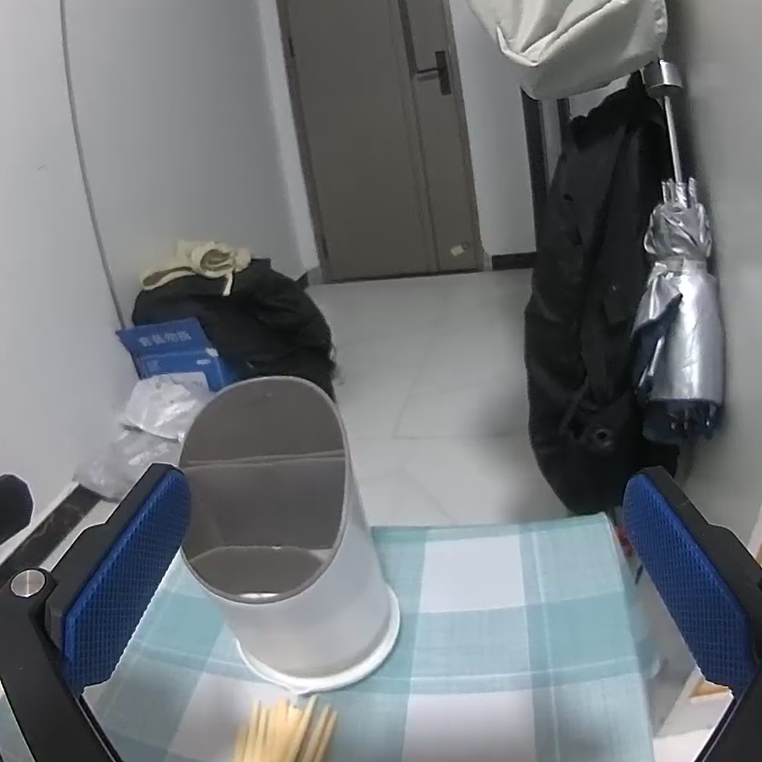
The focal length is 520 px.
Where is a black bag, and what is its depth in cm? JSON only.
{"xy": [268, 329], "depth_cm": 138.5}
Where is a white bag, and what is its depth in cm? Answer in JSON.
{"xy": [568, 35], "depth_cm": 37.5}
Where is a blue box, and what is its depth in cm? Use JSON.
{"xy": [160, 348], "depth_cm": 131.5}
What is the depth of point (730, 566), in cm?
6.6
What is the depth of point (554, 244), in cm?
46.3
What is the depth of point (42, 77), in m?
0.991
